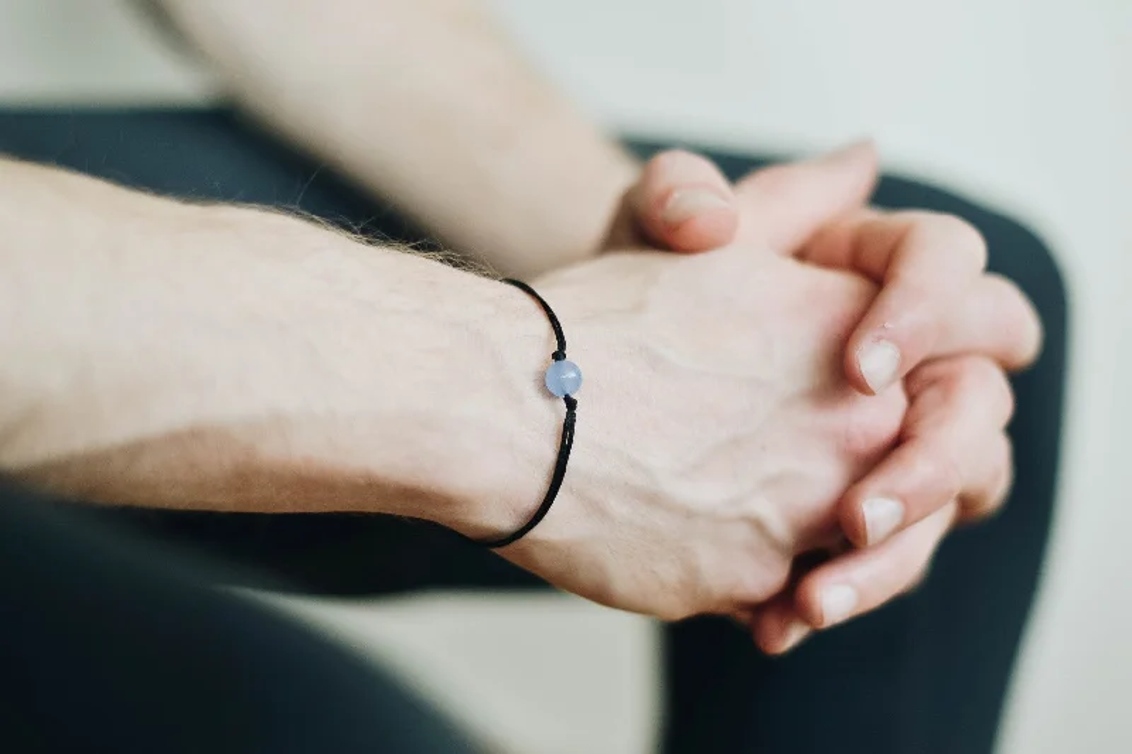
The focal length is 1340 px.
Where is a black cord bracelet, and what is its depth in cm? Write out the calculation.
Position in the image: (562, 389)
Endpoints: (522, 536), (548, 304)
Size in pixels = sqrt((548 - 522)^2 + (536 - 304)^2) = 233 px
Physical size: about 5.2 cm
Depth = focal length * physical size / size in pixels = 1340 * 5.2 / 233 = 29.9 cm
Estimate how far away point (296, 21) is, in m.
0.40
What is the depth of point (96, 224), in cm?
26.3
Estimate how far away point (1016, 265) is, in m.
0.39
